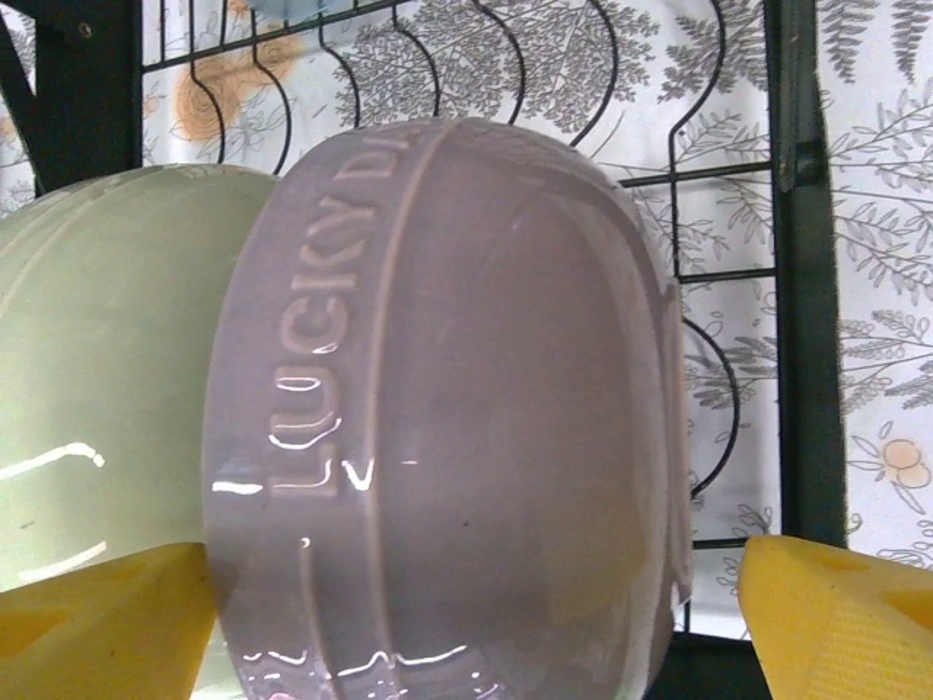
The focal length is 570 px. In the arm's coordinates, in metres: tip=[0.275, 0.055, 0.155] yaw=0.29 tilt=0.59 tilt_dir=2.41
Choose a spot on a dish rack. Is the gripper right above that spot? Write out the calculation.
Dish rack: pixel (796, 365)
Where the gripper would land: (478, 566)
Offset right in the picture ≈ 0.075 m
Offset up in the picture ≈ 0.033 m
Picture right, in the arm's axes = (cos(yaw), sin(yaw)) = (cos(0.29), sin(0.29)) = (0.958, 0.286)
Picture up, in the arm's axes = (-sin(yaw), cos(yaw)) = (-0.286, 0.958)
Move = offset right × picture right + offset up × picture up = 0.075 × (0.958, 0.286) + 0.033 × (-0.286, 0.958) = (0.062, 0.053) m
New position = tip + move = (0.275, 0.055) + (0.062, 0.053) = (0.337, 0.108) m
Length of the move = √(0.062² + 0.053²) = 0.082 m
Lined up (within 0.02 m)? 0.082 ≥ 0.02, so no
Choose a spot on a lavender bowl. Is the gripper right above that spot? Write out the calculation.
Lavender bowl: pixel (467, 379)
Where the gripper would land: (478, 566)
Offset right in the picture ≈ 0.006 m
Offset up in the picture ≈ 0.030 m
Picture right, in the arm's axes = (cos(yaw), sin(yaw)) = (cos(0.29), sin(0.29)) = (0.958, 0.286)
Picture up, in the arm's axes = (-sin(yaw), cos(yaw)) = (-0.286, 0.958)
Move = offset right × picture right + offset up × picture up = 0.006 × (0.958, 0.286) + 0.030 × (-0.286, 0.958) = (-0.003, 0.030) m
New position = tip + move = (0.275, 0.055) + (-0.003, 0.030) = (0.272, 0.085) m
Length of the move = √((-0.003)² + 0.030²) = 0.030 m
Lined up (within 0.02 m)? 0.030 ≥ 0.02, so no
